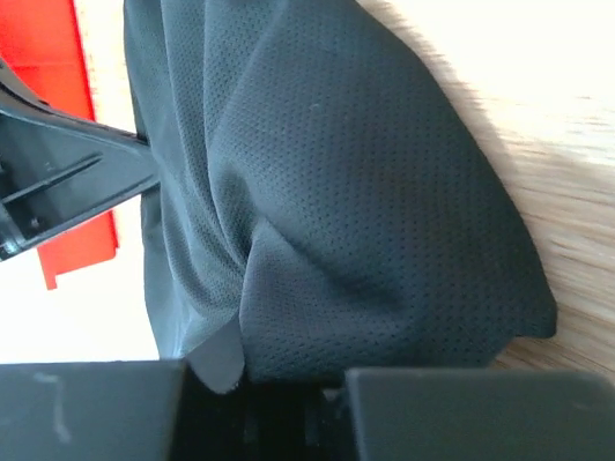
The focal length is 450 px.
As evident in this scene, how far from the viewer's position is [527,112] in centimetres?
8.4

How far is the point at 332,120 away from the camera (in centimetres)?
10.1

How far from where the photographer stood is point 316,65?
0.354ft

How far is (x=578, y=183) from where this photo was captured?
0.08 meters

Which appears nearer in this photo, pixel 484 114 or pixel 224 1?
pixel 484 114

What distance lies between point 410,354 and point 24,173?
0.21 metres

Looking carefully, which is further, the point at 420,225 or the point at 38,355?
the point at 38,355

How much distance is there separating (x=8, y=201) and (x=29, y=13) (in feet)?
0.85

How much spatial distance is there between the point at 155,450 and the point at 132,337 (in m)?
0.57

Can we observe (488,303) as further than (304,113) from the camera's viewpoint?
No

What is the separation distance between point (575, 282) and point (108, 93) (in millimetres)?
365

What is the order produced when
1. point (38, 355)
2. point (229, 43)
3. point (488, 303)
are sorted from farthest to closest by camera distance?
point (38, 355)
point (229, 43)
point (488, 303)

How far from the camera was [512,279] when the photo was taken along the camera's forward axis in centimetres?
8.4

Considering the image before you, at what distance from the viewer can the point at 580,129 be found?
0.253 feet

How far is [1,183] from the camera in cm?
20.8

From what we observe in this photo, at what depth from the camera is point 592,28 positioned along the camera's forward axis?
0.07 m

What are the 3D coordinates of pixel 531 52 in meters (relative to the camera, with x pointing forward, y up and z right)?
(0.081, 0.032, 0.040)

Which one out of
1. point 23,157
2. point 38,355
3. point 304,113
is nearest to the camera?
point 304,113

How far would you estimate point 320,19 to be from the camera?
0.11 meters

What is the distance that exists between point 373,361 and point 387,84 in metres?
0.06

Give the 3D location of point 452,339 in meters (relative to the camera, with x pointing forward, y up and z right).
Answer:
(0.083, -0.020, 0.027)

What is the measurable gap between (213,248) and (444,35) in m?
0.10

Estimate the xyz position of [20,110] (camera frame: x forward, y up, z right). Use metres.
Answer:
(0.197, 0.053, -0.128)
